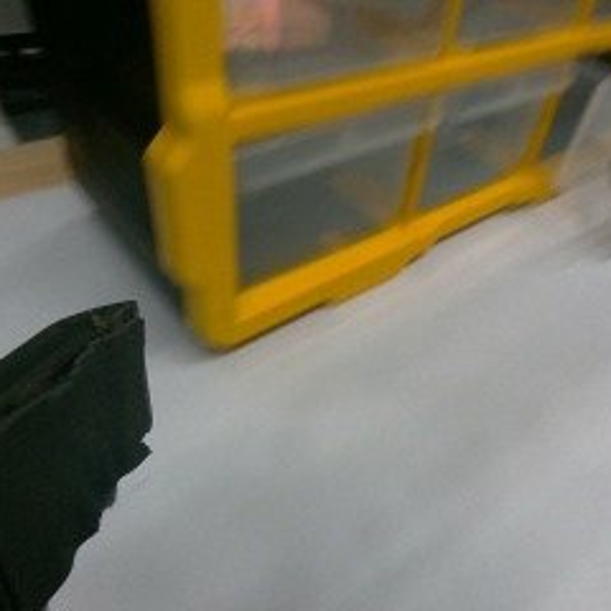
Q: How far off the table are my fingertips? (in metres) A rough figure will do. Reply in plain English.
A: The tips are 0.13 m up.
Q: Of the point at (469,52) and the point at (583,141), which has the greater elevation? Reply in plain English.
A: The point at (469,52) is higher.
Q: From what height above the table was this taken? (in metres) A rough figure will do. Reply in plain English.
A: The camera is at 0.21 m.
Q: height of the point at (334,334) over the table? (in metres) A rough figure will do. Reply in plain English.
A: Its height is 0.00 m.
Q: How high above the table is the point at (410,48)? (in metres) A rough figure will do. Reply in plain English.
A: Its height is 0.13 m.
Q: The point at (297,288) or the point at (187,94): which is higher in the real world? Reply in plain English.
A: It's the point at (187,94).
